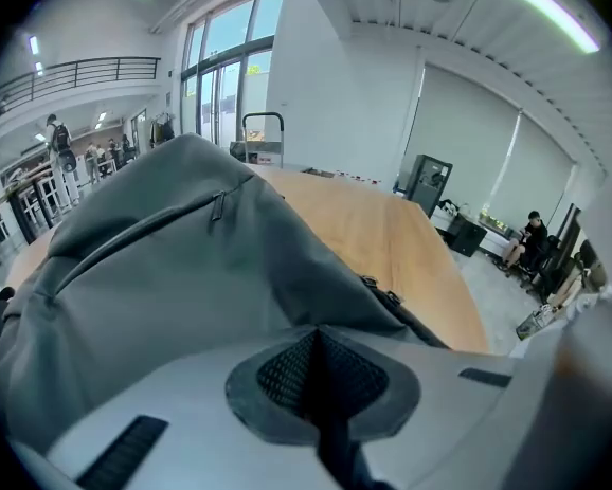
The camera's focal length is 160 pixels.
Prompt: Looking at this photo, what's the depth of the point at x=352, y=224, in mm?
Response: 338 millimetres from the camera.

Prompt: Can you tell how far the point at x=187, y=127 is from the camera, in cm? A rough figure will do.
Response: Close to 344 centimetres.

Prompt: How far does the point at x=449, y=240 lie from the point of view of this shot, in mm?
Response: I'd estimate 1904 millimetres.

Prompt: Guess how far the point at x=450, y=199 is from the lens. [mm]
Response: 2014 millimetres.

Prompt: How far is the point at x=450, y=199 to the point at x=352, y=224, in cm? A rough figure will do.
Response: Estimated: 292 centimetres.

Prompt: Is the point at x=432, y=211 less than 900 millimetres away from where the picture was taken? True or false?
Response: false

